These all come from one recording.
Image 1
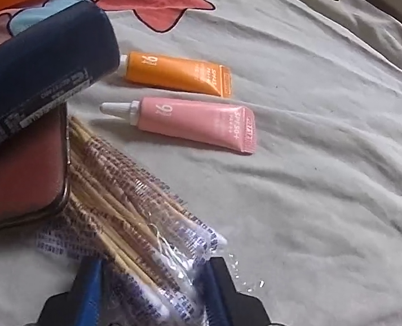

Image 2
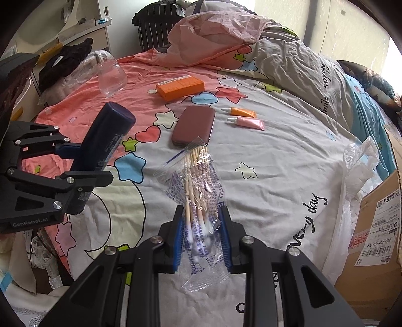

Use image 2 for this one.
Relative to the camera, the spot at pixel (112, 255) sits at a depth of 61 mm.
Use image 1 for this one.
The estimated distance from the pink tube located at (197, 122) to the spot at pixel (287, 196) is 53 mm.
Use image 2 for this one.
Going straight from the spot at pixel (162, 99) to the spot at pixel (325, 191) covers 387 mm.
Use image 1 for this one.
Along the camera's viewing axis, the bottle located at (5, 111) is 105 mm out.
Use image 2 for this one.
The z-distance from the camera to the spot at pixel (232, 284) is 142 mm.
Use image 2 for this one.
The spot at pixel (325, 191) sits 202 mm from the camera.
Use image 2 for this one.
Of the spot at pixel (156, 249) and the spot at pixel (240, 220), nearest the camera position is the spot at pixel (156, 249).
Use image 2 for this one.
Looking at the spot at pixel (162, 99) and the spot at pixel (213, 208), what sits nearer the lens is the spot at pixel (213, 208).
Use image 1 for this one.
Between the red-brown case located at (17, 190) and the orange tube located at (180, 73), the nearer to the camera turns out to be the red-brown case.
